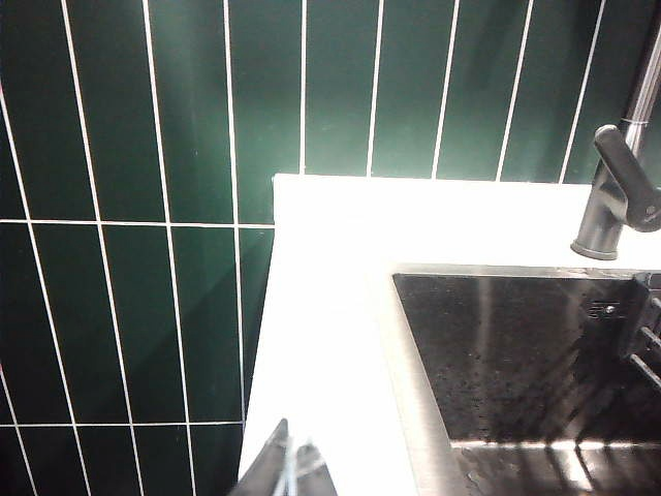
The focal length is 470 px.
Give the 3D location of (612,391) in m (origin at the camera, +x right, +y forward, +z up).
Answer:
(0.289, 0.498, -0.150)

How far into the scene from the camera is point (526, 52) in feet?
1.64

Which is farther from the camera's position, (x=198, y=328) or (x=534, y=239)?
(x=198, y=328)

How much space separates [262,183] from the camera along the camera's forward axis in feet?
1.78

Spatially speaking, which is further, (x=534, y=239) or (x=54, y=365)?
(x=54, y=365)

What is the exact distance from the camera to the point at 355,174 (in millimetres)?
544

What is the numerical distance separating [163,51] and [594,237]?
19.10 inches

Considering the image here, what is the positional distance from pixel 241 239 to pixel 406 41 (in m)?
0.29

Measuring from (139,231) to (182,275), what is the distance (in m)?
0.07

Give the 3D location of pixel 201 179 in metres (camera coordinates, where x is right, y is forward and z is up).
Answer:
(-0.157, 0.537, 0.080)

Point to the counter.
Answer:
[321,342]

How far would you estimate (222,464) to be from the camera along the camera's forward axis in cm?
71.8

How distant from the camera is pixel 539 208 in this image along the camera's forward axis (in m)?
0.56

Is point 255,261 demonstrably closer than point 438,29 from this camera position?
No

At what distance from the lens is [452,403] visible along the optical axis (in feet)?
1.61

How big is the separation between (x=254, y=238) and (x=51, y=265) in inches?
9.79

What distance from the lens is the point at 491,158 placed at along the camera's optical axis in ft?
1.79

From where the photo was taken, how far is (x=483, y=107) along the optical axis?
521 mm
